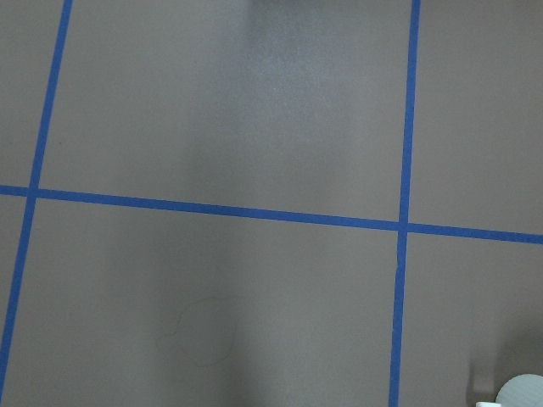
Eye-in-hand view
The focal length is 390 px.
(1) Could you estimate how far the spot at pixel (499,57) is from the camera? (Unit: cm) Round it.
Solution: about 45 cm
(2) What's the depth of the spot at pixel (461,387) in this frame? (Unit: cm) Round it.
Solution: about 40 cm
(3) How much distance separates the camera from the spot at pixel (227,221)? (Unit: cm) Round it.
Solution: about 42 cm
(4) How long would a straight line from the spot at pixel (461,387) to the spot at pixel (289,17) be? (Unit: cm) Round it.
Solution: about 44 cm
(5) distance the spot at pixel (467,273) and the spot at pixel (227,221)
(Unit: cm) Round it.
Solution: about 26 cm
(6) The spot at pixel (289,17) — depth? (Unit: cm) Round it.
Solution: about 45 cm
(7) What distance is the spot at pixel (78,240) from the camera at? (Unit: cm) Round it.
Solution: about 42 cm
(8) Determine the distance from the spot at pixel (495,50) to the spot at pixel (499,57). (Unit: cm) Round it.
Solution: about 1 cm
